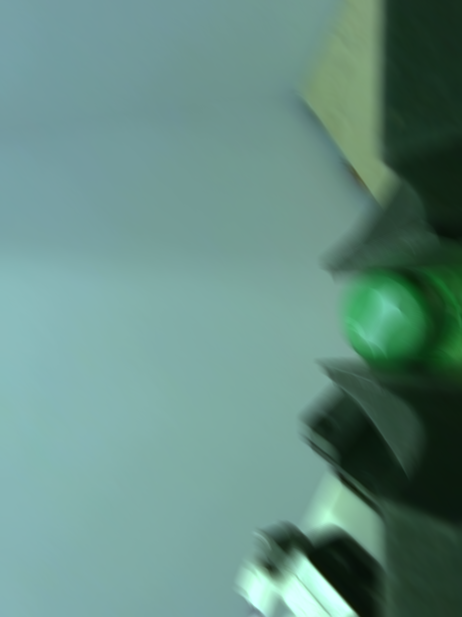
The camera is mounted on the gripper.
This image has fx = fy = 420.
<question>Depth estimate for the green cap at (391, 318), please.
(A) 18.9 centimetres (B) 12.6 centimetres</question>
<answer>(B)</answer>
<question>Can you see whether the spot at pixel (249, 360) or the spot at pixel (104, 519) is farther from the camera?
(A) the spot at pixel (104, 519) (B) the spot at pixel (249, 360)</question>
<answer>(B)</answer>
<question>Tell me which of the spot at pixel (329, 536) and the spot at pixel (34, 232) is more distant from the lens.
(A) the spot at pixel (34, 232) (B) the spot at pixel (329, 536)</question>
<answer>(A)</answer>
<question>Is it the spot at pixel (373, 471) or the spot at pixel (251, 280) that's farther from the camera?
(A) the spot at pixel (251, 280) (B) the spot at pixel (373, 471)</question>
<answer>(A)</answer>
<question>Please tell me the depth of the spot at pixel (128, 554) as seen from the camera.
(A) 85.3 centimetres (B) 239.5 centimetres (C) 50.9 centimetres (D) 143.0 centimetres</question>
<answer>(C)</answer>
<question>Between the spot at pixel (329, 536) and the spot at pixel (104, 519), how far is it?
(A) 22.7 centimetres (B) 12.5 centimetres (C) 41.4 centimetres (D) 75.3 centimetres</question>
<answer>(C)</answer>
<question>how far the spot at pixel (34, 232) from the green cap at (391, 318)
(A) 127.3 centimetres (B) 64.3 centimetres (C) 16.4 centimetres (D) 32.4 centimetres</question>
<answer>(B)</answer>
